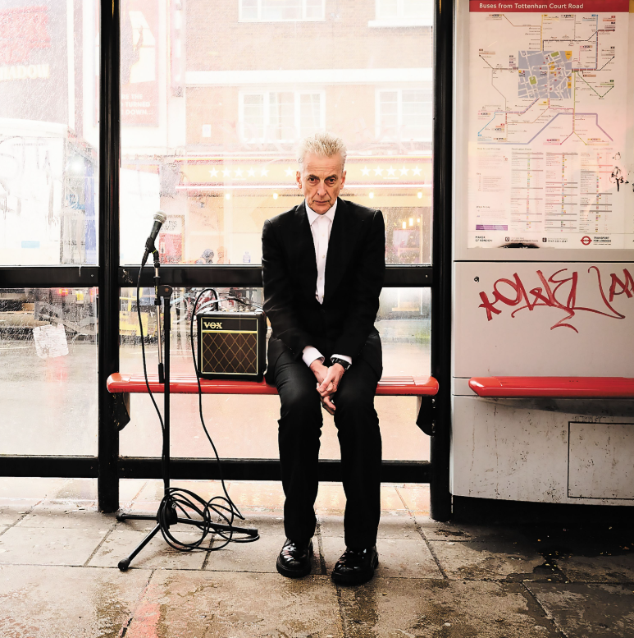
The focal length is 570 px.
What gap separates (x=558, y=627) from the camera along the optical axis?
1.90m

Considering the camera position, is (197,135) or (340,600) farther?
(197,135)

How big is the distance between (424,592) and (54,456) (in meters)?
2.03

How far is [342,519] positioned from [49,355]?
1780mm

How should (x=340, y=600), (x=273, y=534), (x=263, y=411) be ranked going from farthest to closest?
1. (x=263, y=411)
2. (x=273, y=534)
3. (x=340, y=600)

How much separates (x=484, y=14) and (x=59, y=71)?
7.15 feet

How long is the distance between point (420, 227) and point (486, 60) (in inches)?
33.5

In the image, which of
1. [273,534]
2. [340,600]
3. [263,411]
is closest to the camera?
[340,600]

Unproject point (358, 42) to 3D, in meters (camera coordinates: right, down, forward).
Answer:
(0.22, -1.44, 2.96)

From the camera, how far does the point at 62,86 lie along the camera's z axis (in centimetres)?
298

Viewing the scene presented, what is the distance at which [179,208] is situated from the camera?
9.96 ft

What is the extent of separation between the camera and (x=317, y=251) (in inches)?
103

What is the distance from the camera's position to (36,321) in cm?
305

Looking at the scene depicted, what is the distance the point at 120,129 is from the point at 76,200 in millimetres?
441

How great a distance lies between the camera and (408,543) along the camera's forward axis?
2.57 meters

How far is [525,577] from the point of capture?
88.9 inches

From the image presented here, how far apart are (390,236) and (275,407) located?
112cm

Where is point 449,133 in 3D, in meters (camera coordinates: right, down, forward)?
(0.66, -0.92, 2.81)

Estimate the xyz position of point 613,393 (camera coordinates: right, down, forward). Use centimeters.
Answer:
(131, 33, 252)

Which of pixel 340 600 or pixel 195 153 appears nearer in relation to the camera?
pixel 340 600

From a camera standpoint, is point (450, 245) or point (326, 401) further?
point (450, 245)

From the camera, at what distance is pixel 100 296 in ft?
9.60

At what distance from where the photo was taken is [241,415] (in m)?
3.10
